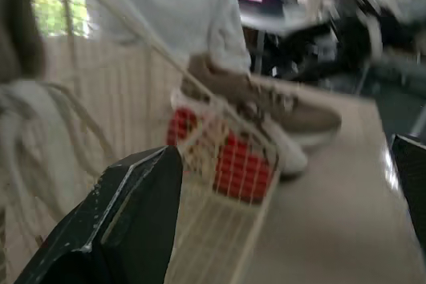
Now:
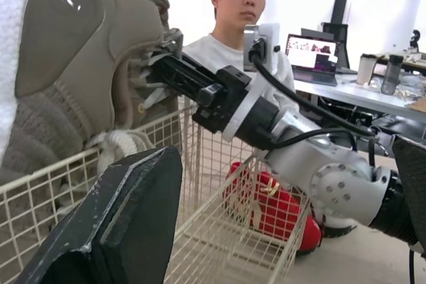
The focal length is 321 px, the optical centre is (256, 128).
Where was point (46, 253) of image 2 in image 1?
on the gripper
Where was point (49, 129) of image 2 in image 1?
out of view
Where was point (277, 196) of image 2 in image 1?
[232, 149]
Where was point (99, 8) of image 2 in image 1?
out of view
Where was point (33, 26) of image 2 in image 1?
out of view
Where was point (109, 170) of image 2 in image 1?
on the gripper
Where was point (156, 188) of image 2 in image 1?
on the gripper
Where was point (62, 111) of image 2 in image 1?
out of view
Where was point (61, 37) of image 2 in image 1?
out of view
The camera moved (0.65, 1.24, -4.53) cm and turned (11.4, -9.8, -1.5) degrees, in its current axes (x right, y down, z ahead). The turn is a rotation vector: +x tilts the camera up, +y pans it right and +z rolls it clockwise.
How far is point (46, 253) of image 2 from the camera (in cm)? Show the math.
Same point in image 1: it moves with the camera, so can't triangulate
Estimated depth ~ 5.5 cm
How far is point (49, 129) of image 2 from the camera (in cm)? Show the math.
Same point in image 1: out of view, so can't triangulate
Estimated depth ~ 17.8 cm
